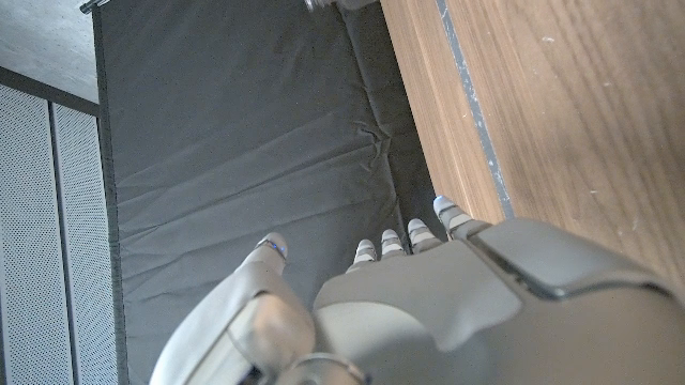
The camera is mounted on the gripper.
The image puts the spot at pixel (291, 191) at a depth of 51.0 centimeters.
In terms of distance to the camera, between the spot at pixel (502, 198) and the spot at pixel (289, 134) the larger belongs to the spot at pixel (289, 134).
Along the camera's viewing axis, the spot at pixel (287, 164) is 51.8 centimeters out.
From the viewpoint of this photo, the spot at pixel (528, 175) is 18.1 centimeters away.
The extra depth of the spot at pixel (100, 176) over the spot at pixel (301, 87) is 44.7 centimeters.
